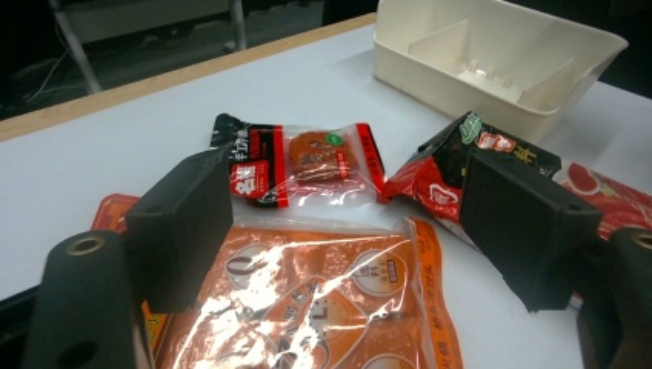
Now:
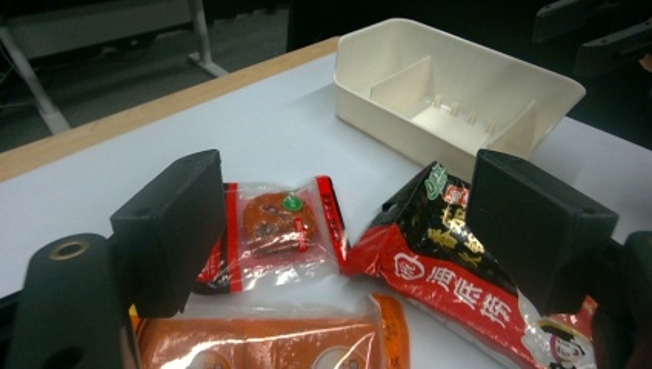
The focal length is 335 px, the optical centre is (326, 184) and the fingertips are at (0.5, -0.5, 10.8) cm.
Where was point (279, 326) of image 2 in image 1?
[321, 235]
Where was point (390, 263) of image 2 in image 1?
[425, 188]
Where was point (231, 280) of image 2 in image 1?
[278, 198]
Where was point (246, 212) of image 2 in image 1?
[292, 145]
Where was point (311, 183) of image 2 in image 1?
[351, 128]
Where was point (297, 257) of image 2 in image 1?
[339, 182]
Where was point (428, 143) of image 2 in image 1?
[463, 95]
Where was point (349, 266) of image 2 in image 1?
[387, 191]
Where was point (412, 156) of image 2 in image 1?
[446, 110]
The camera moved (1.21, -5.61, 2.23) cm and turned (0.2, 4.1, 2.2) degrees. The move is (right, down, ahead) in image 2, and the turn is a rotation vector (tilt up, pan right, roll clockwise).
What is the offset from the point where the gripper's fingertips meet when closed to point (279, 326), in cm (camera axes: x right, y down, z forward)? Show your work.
Match in image 1: (321, 235)
Lens distortion: small
Without the rotation = (321, 235) rotated by (-0.2, -4.1, -2.2) degrees = (299, 237)
Shift in y = 237 − 326 = -89 px
Pixels from centre = 237 − 184 = 53 px
Depth = (focal length × move down − pixels from centre × move ahead) / shift = (335 × (-5.61) − 53 × 2.23) / (-89) = (-1879.35 − 118.19) / (-89) = -1997.54 / (-89) = 22.4 cm
Right of the camera = (x − centre x) × depth / focal length = (279 − 326) × 22.4 / 335 = -3.1 cm
Down from the camera = (y − centre y) × depth / focal length = (326 − 184) × 22.4 / 335 = 9.5 cm
Offset = (right, down, depth) − fingertips = (-3.1, 9.5, 22.4) − (0.5, -0.5, 10.8) = (-3.6, 10.0, 11.6) cm
Between the fingers? no
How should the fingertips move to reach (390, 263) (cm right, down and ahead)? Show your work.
Match in image 1: (425, 188)
Lens distortion: small
Without the rotation = (425, 188) rotated by (-0.2, -4.1, -2.2) degrees = (400, 186)
Shift in y = 186 − 263 = -77 px
Pixels from centre = 186 − 184 = 2 px
Depth = (focal length × move down − pixels from centre × move ahead) / shift = (335 × (-5.61) − 2 × 2.23) / (-77) = (-1879.35 − 4.46) / (-77) = -1883.81 / (-77) = 24.5 cm
Right of the camera = (x − centre x) × depth / focal length = (390 − 326) × 24.5 / 335 = 4.7 cm
Down from the camera = (y − centre y) × depth / focal length = (263 − 184) × 24.5 / 335 = 5.8 cm
Offset = (right, down, depth) − fingertips = (4.7, 5.8, 24.5) − (0.5, -0.5, 10.8) = (4.2, 6.3, 13.7) cm
Between the fingers? no
